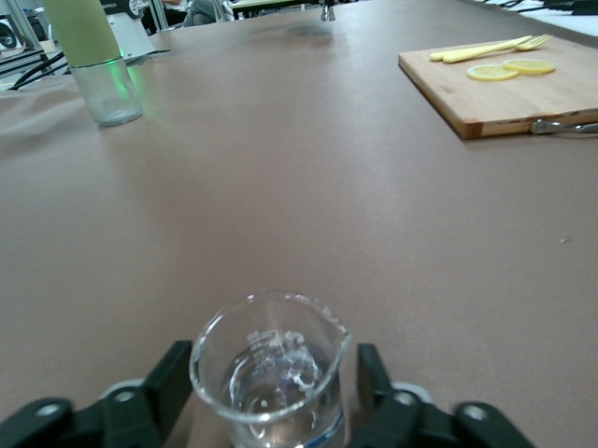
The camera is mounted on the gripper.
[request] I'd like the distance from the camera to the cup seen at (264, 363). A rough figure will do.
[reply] The range from the camera to the cup seen at (264, 363) is 15 cm.
